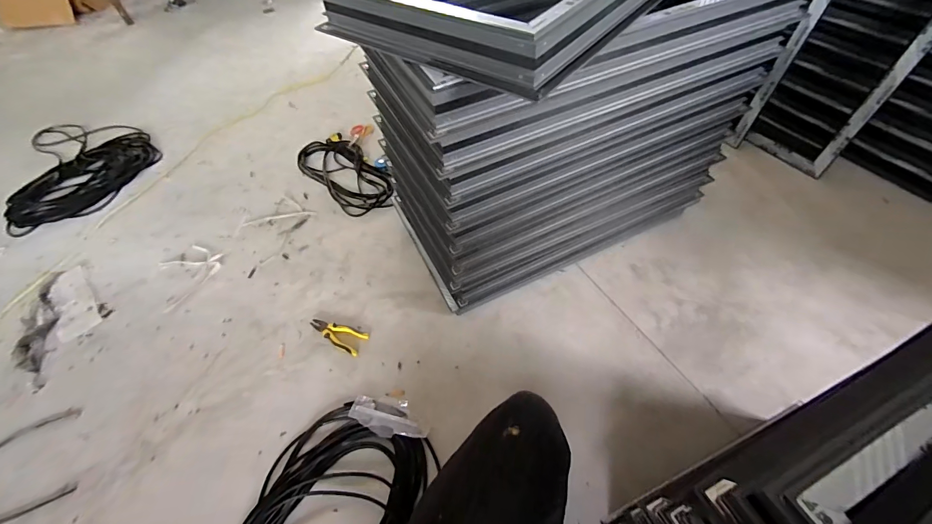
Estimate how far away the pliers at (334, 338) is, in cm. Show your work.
Edges: (310, 324), (358, 351)
Actual size parallel to the image plane: about 16.9 cm
Size in the image = sqrt((358 - 310)^2 + (351 - 324)^2) = 55 px
Focal length: about 390 px
Distance = focal length * actual size / size in the image = 390 * 16.9 / 55 = 119.8 cm
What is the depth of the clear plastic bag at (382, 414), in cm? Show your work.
Edges: (348, 413), (427, 433)
Actual size parallel to the image plane: about 21.0 cm
Size in the image = sqrt((427 - 348)^2 + (433 - 413)^2) = 81 px
Distance = focal length * actual size / size in the image = 390 * 21.0 / 81 = 101.1 cm
